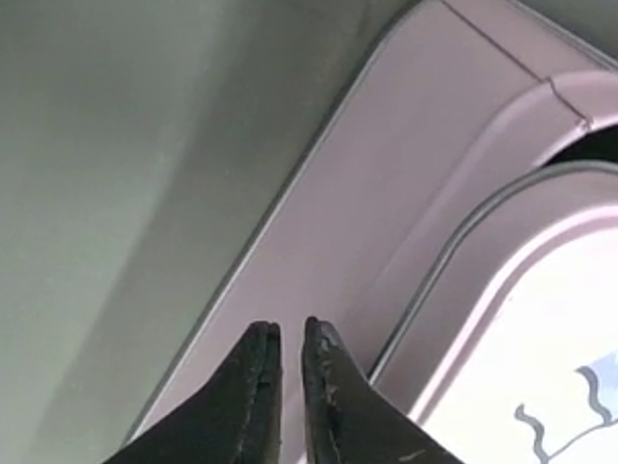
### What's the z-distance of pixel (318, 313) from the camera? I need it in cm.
16.1

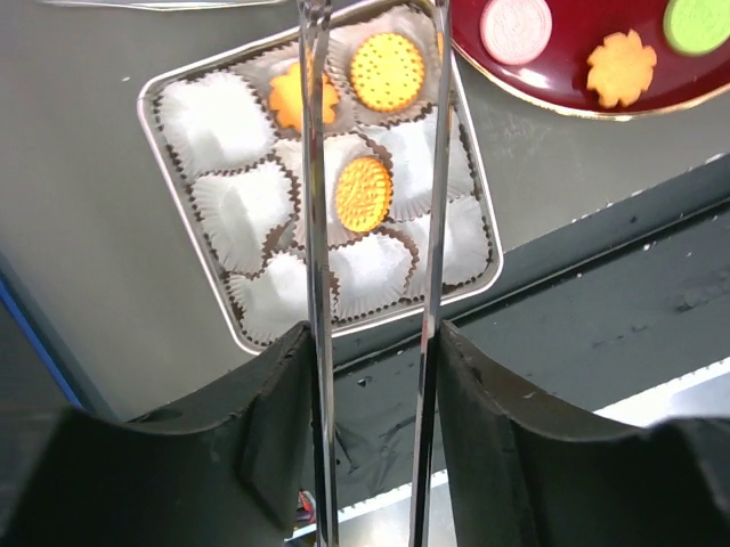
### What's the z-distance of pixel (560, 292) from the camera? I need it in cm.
34.2

